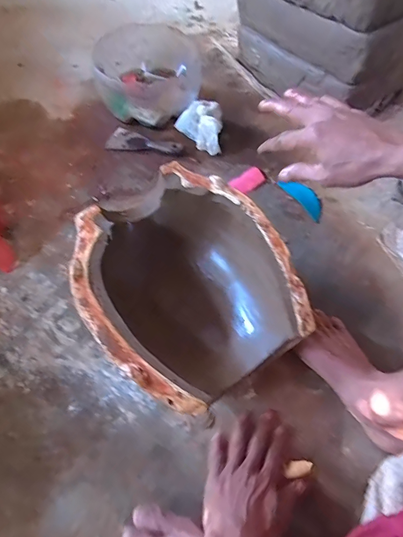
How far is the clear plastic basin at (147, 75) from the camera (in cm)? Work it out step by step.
Endpoints: (93, 75), (201, 75)
Real span ~ 26.0 cm
Span in the image = 201 - 93 = 108 px
Focal length ~ 360 px
Distance from the camera = focal length * real span / span in the image = 360 * 26.0 / 108 = 86.7 cm
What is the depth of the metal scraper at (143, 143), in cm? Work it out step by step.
Endpoints: (106, 141), (183, 147)
Real span ~ 18.0 cm
Span in the image = sqrt((183 - 106)**2 + (147 - 141)**2) = 77 px
Distance from the camera = focal length * real span / span in the image = 360 * 18.0 / 77 = 84.2 cm
